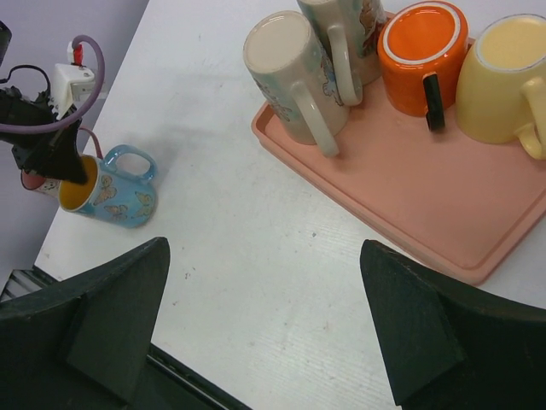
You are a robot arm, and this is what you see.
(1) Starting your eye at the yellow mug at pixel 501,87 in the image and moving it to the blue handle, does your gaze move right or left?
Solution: left
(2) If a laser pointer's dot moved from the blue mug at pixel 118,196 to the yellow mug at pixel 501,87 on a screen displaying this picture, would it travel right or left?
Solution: right
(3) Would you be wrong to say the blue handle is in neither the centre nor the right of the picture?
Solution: no
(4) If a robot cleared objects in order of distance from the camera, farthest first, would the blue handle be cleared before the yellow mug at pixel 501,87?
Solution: yes
